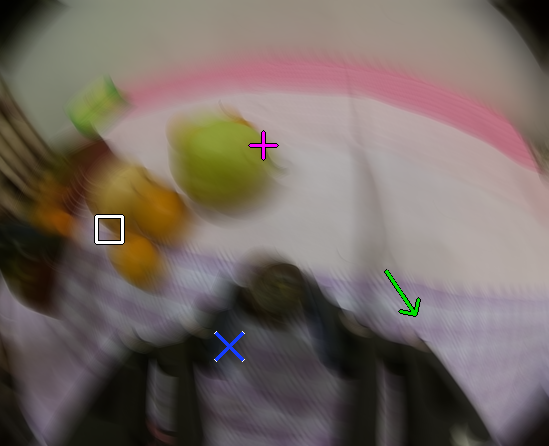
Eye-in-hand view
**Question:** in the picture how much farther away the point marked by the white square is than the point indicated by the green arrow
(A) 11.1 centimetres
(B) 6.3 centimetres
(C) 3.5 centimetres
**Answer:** B

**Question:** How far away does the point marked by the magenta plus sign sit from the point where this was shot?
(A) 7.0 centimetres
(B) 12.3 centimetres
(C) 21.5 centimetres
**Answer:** B

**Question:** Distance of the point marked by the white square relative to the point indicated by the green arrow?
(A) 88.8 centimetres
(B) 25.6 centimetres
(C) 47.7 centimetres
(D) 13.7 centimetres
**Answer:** B

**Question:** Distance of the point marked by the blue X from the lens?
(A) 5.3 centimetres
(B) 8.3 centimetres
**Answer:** B

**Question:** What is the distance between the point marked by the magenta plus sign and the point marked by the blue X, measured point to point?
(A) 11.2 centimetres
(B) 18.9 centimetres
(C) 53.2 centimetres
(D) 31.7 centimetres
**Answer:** A

